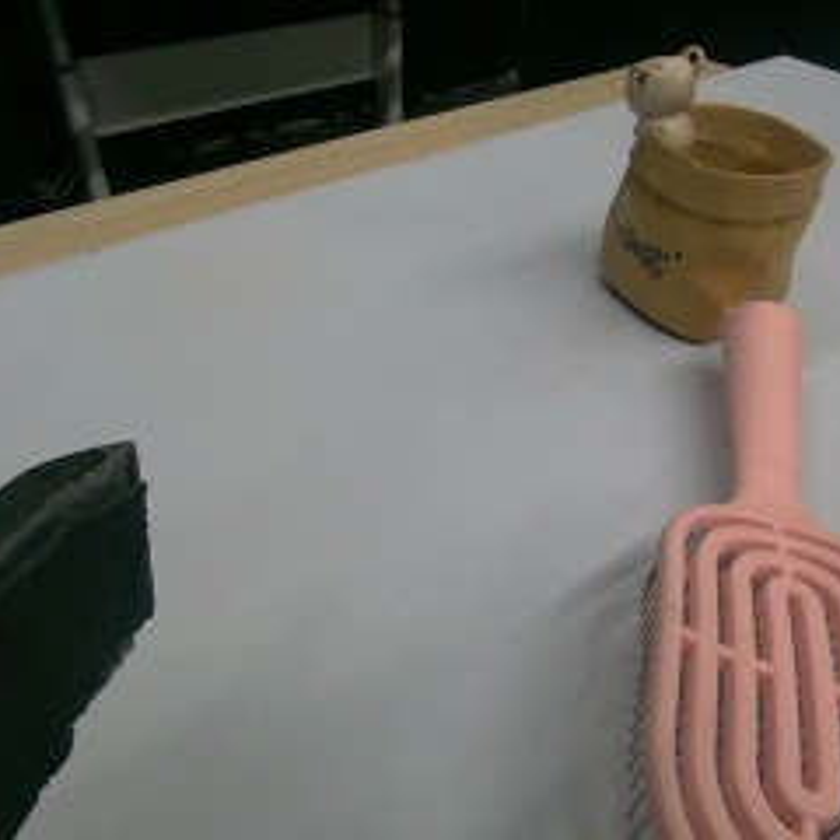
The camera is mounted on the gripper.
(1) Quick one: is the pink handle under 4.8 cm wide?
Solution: yes
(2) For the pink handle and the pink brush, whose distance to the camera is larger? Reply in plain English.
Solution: The pink handle, by depth.
